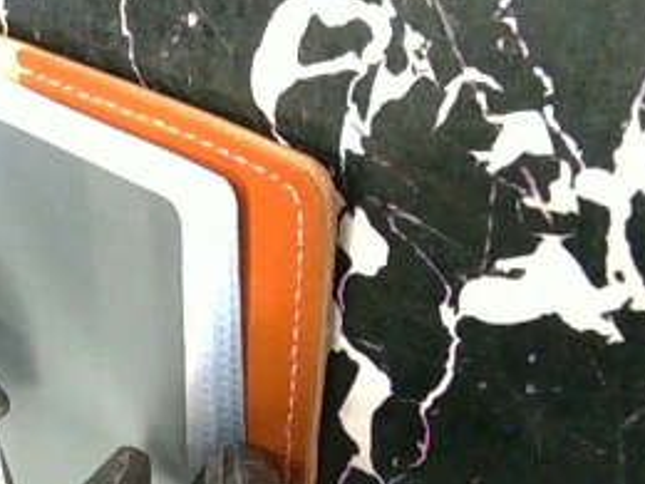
- which of the point at 157,165 and the point at 415,8 does the camera see from farther away
- The point at 157,165.
- Estimate depth: the point at 450,152. [centimetres] Roughly is fine. Say it as you would aloud.
- Eleven centimetres.
- How far into the scene is the point at 611,232, counting from the camera, in centimetres? Roughly is fine. Say it as you would aloud.
- Ten centimetres.
- From the camera, how far is the point at 274,172, in centimetres? Roughly is fine. Say it as you would aloud.
- Twelve centimetres.
- How much distance separates the camera from the point at 249,11, in centimetres? Roughly is fine. Say it as you would aloud.
- Twelve centimetres.
- Let me know the depth of the point at 279,189. [centimetres] Roughly is fine. Say it as you would aloud.
- Twelve centimetres.
